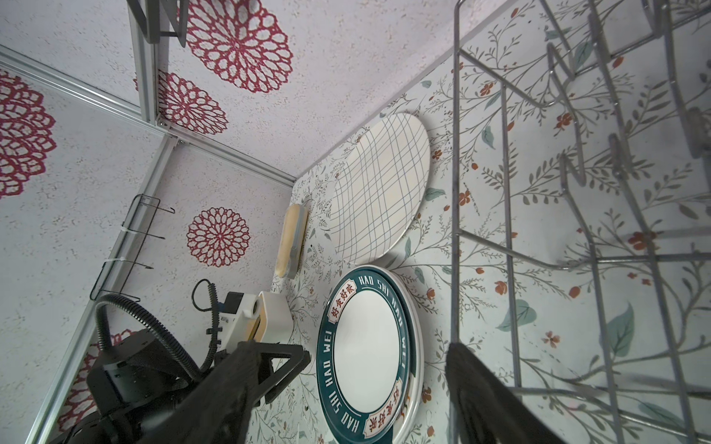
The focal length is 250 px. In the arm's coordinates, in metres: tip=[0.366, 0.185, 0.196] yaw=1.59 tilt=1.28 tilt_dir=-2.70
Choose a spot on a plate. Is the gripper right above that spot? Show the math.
Plate: at (379, 191)
Spot straight below the gripper: (561, 381)
Error right in the image ≈ -0.160 m
Error up in the image ≈ 0.269 m
Image right, in the arm's axes = (cos(yaw), sin(yaw)) = (cos(1.59), sin(1.59)) = (-0.019, 1.000)
Image up, in the arm's axes = (-sin(yaw), cos(yaw)) = (-1.000, -0.019)
Move = error right × image right + error up × image up = -0.160 × (-0.019, 1.000) + 0.269 × (-1.000, -0.019) = (-0.266, -0.165) m
Target = tip + move = (0.366, 0.185) + (-0.266, -0.165) = (0.100, 0.020) m
Distance to move = √((-0.266)² + (-0.165)²) = 0.313 m
Lined up (within 0.02 m)? 0.313 ≥ 0.02, so no
